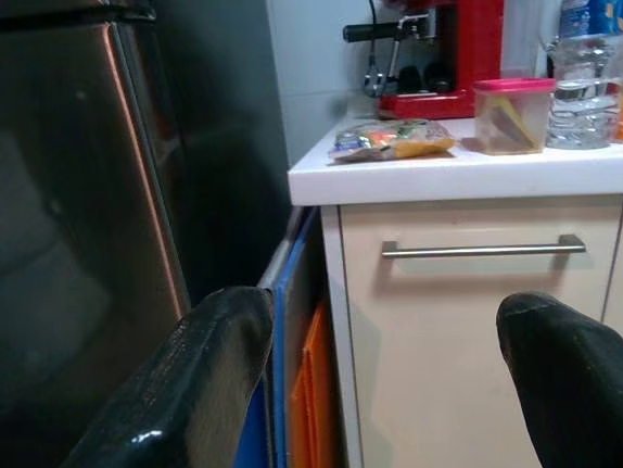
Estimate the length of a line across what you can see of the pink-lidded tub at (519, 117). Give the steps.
True span ≈ 7.2 cm
Edge pixels: (474, 109), (547, 122)
Span in pixels = √((547 − 474)² + (122 − 109)²) = 74 px
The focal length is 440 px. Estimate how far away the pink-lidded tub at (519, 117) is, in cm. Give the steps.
Distance from the camera = focal length × true span ÷ span in pixels = 440 × 7.2 ÷ 74 = 42.8 cm
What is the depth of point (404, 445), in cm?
60.7
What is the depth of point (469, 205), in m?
0.444
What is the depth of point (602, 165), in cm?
42.5
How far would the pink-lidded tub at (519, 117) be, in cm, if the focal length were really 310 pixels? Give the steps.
Distance from the camera = focal length × true span ÷ span in pixels = 310 × 7.2 ÷ 74 = 30.2 cm
